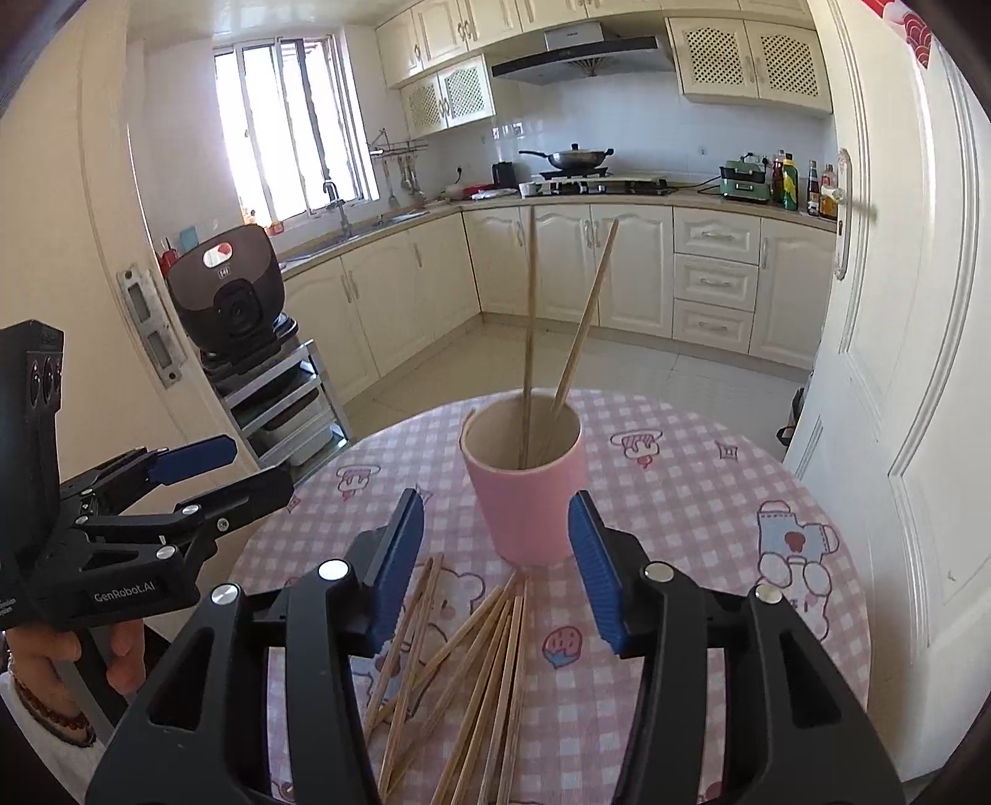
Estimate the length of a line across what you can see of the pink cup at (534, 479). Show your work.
Real size ~ 7.1 cm
Edges: (475, 487), (586, 473)
Apparent size = sqrt((586 - 475)**2 + (487 - 473)**2) = 112 px
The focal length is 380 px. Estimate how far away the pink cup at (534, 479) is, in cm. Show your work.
Distance from the camera = focal length * real size / apparent size = 380 * 7.1 / 112 = 24.1 cm
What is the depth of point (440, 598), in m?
0.259
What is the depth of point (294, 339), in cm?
87.2
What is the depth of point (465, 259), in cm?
213.9
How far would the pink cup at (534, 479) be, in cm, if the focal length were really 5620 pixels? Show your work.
Distance from the camera = focal length * real size / apparent size = 5620 * 7.1 / 112 = 356.3 cm
